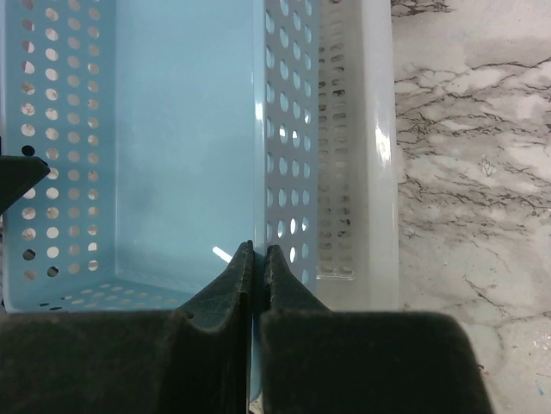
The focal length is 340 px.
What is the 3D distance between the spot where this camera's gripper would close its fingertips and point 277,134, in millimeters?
54

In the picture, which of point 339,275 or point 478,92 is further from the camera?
point 339,275

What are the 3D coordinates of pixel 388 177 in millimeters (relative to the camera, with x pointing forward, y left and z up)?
(262, -86, 25)

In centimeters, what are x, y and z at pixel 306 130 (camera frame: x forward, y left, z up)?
(18.5, -1.5, 4.3)

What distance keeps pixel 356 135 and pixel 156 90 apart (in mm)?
165

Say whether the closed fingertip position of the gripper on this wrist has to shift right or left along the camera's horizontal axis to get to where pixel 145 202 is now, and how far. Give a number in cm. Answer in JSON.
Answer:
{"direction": "left", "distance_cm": 10.2}

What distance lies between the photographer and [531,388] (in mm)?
222

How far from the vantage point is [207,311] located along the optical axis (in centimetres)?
7.8

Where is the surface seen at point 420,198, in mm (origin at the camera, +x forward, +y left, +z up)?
(252, -107, 8)

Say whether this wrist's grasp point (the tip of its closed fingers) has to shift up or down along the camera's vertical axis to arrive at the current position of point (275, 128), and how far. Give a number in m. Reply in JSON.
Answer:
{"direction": "up", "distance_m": 0.056}

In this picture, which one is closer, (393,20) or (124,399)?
(124,399)

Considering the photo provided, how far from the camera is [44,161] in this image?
232 millimetres

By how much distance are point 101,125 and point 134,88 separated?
0.042m

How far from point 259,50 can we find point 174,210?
0.507 feet

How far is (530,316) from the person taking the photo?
0.727 feet

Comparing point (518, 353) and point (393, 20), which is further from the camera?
point (393, 20)

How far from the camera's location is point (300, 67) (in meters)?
0.179

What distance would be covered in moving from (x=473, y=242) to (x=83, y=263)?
295mm

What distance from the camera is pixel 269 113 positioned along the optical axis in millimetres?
148

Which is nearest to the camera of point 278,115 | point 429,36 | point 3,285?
point 278,115

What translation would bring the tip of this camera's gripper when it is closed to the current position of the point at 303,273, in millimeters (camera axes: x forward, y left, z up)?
(35, -20, -15)

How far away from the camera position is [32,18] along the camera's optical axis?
23.4cm

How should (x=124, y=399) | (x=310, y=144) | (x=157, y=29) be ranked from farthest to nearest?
1. (x=157, y=29)
2. (x=310, y=144)
3. (x=124, y=399)

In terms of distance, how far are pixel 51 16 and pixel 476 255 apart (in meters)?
0.352

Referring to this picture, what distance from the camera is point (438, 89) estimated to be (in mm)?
245

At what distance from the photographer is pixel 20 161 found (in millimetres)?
202

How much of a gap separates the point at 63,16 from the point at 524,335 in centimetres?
40.1
